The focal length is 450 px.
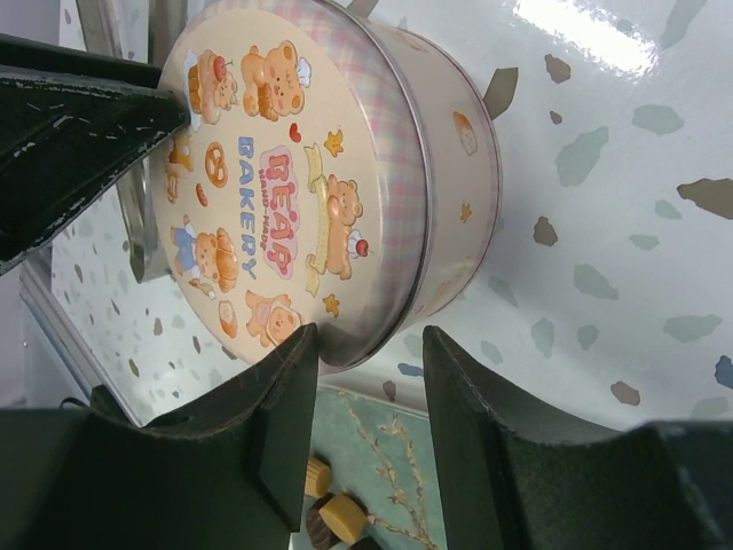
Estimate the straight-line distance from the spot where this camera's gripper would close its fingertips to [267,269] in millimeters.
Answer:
43

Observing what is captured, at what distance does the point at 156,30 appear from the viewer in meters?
0.26

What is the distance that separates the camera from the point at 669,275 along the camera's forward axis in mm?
147

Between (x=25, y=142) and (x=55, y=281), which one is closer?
(x=25, y=142)

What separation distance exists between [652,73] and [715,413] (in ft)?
0.37

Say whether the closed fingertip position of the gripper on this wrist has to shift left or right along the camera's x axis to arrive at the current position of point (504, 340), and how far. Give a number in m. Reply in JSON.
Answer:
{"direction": "right", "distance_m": 0.055}

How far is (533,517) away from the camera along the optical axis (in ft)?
0.18

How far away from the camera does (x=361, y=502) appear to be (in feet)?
0.85

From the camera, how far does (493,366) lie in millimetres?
194

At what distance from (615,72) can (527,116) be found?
30 mm

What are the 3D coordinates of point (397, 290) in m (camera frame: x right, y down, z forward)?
(0.006, 0.002, 0.131)

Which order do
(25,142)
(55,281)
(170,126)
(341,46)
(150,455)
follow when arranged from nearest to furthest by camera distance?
(150,455)
(341,46)
(25,142)
(170,126)
(55,281)

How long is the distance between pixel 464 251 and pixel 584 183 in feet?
0.16

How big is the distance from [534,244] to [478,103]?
0.06m

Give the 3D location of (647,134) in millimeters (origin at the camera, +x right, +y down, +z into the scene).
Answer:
(86, -47, 141)

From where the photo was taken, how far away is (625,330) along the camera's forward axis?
0.520 feet

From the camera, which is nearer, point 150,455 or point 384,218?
point 150,455

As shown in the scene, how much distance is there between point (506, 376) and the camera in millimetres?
191

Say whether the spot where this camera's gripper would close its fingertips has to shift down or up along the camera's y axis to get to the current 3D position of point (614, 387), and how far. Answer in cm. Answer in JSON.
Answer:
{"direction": "down", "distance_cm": 2.1}

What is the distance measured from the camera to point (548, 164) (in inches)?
6.33

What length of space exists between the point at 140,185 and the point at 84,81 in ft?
0.61

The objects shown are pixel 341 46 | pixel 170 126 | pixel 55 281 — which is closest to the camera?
pixel 341 46

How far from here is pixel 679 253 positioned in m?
0.14

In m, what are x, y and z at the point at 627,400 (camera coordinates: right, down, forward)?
(0.092, 0.043, 0.164)

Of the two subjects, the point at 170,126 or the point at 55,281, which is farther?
the point at 55,281

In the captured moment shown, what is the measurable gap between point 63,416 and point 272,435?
0.167ft

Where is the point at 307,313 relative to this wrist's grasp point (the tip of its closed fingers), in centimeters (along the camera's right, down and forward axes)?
(-2.1, -0.7, 0.0)
